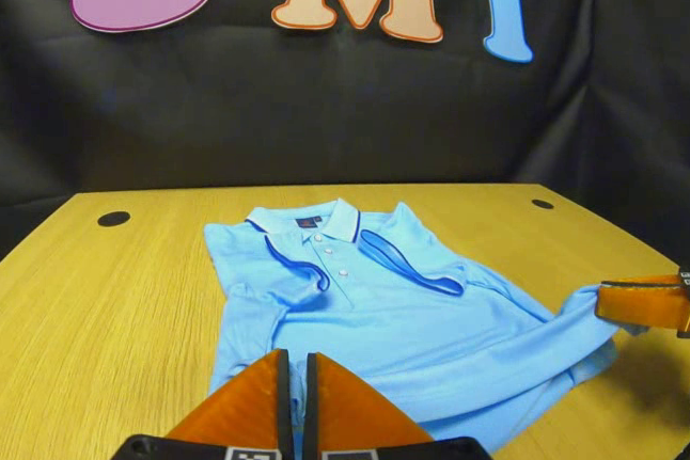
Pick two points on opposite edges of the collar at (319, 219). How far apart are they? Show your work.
Physical size ≈ 15.7 cm
Opposite edges: (247, 218), (359, 220)
Apparent size = √((359 − 247)² + (220 − 218)²) = 112 px
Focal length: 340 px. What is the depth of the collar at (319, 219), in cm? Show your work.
Distance from the camera = focal length × physical size ÷ apparent size = 340 × 15.7 ÷ 112 = 47.7 cm
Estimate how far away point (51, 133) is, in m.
0.476
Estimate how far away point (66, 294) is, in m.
0.300
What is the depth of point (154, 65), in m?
0.472
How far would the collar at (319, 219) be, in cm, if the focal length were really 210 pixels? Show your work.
Distance from the camera = focal length × physical size ÷ apparent size = 210 × 15.7 ÷ 112 = 29.4 cm
